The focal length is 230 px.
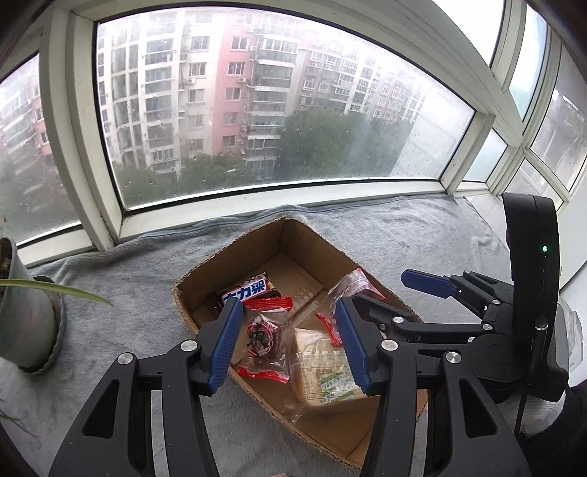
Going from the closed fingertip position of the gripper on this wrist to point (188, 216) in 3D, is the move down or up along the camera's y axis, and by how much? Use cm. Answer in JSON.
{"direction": "up", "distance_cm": 7.6}

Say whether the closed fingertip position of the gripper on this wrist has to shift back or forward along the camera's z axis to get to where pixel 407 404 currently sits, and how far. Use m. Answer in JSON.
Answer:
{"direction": "back", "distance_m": 0.085}

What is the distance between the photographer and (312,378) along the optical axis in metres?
0.178

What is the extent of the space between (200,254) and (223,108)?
195 millimetres

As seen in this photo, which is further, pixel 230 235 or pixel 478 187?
pixel 478 187

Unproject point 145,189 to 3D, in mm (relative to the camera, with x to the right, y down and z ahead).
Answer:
(-207, -79, 271)

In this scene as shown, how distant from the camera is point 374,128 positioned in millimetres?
363

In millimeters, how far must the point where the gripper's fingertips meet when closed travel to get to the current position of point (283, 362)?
95

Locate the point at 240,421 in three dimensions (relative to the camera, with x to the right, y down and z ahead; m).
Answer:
(-0.047, 0.174, 0.167)

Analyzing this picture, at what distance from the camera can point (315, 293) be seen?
0.278m

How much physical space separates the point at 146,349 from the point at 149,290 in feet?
0.248

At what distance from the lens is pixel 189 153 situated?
0.880 ft

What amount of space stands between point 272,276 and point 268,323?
0.089 metres

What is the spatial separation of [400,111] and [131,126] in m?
0.450

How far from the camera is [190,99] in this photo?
0.212 m

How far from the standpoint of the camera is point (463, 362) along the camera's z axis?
5.6 centimetres

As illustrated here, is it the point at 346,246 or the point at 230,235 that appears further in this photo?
the point at 346,246

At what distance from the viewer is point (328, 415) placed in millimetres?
180

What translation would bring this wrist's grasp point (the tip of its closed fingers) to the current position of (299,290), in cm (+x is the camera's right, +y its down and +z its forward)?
(1.3, 2.3, 14.6)

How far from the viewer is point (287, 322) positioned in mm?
209

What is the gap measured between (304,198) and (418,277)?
0.820ft

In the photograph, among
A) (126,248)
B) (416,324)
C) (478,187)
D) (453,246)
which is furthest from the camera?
(478,187)

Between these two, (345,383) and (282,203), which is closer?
(345,383)

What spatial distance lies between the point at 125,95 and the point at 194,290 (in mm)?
242

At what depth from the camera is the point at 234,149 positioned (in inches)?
11.64

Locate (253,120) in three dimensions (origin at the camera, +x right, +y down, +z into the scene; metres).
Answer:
(-0.049, -0.168, 0.272)

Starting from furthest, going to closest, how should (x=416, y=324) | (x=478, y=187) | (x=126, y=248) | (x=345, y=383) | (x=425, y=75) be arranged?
(x=478, y=187) → (x=425, y=75) → (x=126, y=248) → (x=345, y=383) → (x=416, y=324)
